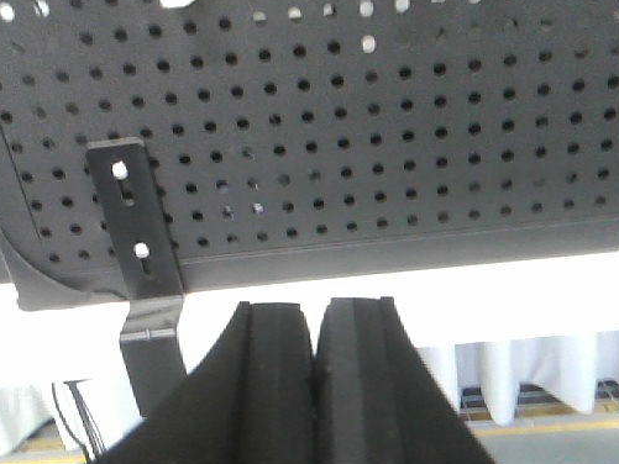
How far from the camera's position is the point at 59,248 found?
33.0 cm

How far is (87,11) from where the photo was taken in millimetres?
269

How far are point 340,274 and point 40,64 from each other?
0.605 feet

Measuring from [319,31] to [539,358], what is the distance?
121.8 cm

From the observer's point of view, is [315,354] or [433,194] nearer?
[315,354]

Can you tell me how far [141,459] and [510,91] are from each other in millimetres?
262

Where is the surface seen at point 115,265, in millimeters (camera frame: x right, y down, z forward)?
(-105, 18, 335)

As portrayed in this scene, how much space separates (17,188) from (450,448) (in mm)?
294

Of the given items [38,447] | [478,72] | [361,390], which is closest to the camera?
[361,390]

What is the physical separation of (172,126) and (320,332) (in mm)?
219

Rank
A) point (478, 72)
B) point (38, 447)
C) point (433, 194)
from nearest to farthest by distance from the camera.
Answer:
point (478, 72), point (433, 194), point (38, 447)

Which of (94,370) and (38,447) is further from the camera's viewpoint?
(38,447)

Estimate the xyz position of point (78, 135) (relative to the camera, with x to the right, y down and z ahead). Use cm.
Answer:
(-11.3, -4.8, 29.9)

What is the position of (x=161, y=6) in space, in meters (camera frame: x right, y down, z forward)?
(-0.066, -0.101, 0.268)

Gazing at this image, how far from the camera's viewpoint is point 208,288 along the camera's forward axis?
345 millimetres

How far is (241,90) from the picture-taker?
28.7cm

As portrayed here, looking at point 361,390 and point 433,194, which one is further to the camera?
point 433,194

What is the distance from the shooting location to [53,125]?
29.6 centimetres

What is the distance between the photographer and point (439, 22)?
0.270 meters

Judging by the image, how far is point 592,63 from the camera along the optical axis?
0.279m

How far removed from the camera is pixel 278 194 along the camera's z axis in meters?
0.315

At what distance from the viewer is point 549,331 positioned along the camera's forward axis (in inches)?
12.63

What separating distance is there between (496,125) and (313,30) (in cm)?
10.1
